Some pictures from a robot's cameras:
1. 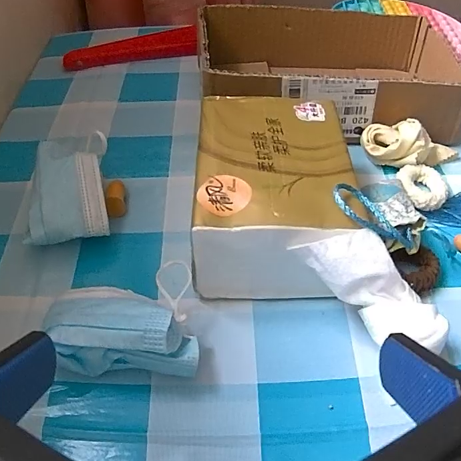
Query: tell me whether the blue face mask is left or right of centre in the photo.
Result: left
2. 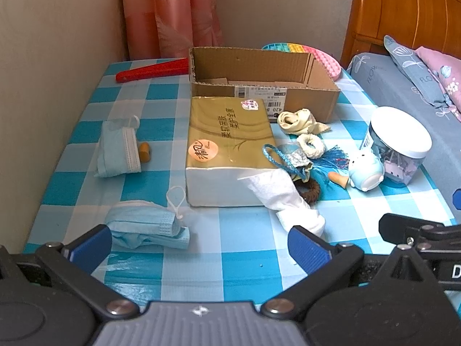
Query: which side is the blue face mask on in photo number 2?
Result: left
